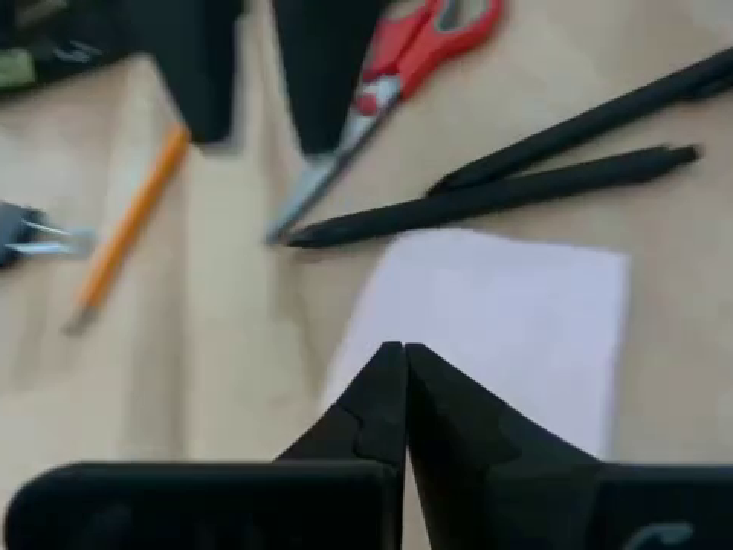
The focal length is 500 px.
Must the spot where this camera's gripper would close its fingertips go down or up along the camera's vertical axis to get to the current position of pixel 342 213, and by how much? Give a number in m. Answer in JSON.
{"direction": "up", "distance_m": 0.044}

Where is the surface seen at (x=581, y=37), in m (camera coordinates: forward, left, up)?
(0.226, -0.097, 0.108)

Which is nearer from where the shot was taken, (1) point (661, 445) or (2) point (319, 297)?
(1) point (661, 445)

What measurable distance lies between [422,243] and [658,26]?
0.149 m

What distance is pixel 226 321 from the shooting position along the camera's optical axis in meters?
0.184

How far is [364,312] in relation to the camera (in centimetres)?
17.2

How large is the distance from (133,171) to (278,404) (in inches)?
6.47

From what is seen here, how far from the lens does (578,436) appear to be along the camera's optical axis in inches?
5.22

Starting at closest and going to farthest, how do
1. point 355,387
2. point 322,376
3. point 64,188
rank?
point 355,387, point 322,376, point 64,188

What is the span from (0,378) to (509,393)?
0.199 m

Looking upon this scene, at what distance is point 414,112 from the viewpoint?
0.738 ft

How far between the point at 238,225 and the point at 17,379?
0.109 m

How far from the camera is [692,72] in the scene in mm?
187

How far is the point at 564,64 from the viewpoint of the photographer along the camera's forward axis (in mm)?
218

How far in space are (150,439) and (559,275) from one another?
14.6 centimetres

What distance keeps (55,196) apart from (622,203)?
27.2 cm

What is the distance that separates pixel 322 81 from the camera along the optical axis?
10.8 centimetres

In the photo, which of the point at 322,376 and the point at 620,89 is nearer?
the point at 322,376

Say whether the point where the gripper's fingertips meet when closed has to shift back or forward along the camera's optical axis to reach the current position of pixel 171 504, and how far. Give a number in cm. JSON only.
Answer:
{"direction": "back", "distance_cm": 7.5}

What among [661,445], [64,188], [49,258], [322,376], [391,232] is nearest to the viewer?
[661,445]

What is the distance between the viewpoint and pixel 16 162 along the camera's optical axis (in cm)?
29.3

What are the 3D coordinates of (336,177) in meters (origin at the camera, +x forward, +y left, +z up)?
(0.213, 0.013, 0.042)

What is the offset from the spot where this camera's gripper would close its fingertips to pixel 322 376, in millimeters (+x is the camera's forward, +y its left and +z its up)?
(52, 22, -14)

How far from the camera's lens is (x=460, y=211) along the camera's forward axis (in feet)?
0.598

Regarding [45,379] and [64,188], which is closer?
[45,379]

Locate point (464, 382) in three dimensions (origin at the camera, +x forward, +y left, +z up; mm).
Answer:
(83, -16, -18)

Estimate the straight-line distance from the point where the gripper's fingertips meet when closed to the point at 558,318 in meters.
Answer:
0.067
